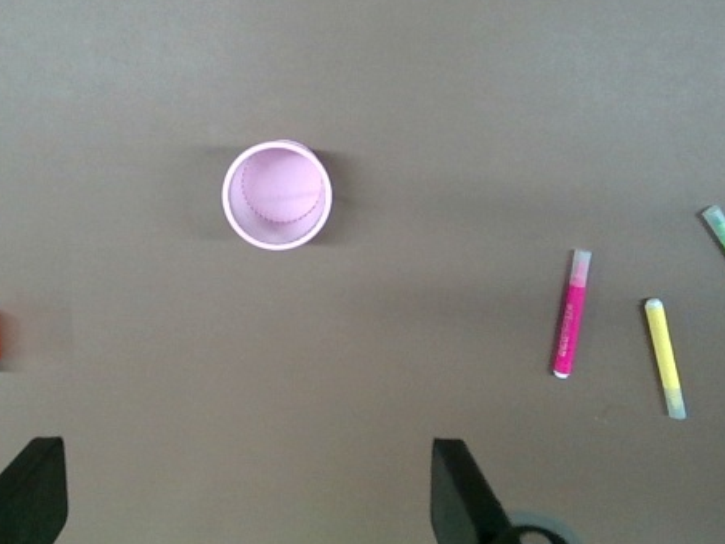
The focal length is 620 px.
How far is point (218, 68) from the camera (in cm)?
58.6
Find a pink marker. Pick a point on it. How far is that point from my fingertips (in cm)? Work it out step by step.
Where the fingertips would meet: pixel (249, 477), depth ≈ 16.4 cm
Pink marker: pixel (581, 259), depth ≈ 61.0 cm
Forward = object depth - fingertip depth = 61.0 - 16.4 = 44.6 cm
Right of the fingertips ≈ 29.9 cm
Down from the fingertips ≈ -4.6 cm
Straight-line distance = √(forward² + right² + down²) = √(44.6² + 29.9² + (-4.6)²) = 53.9 cm
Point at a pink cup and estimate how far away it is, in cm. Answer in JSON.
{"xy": [278, 196], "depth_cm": 60.4}
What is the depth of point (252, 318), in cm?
63.6
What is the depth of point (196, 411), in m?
0.659
